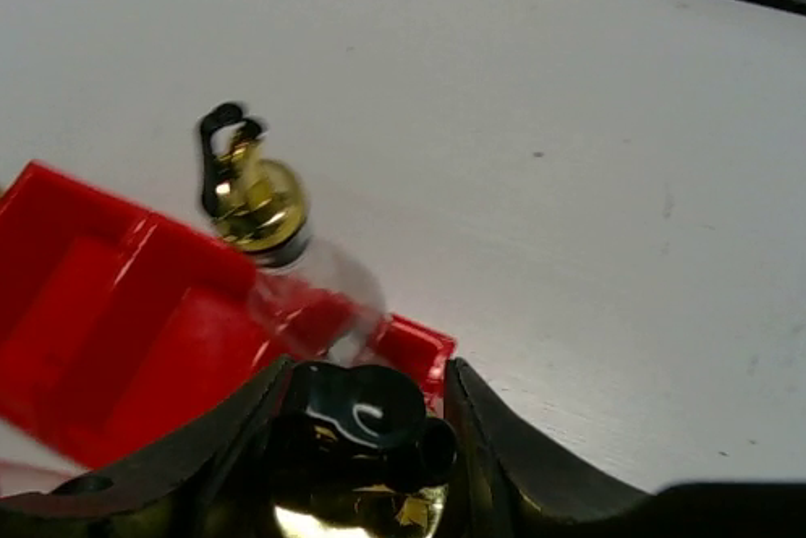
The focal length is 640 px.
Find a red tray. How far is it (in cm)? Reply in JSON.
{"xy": [86, 316], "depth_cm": 43.1}
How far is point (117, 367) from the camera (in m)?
0.467
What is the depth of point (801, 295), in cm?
46.2
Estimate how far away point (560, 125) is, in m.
0.537
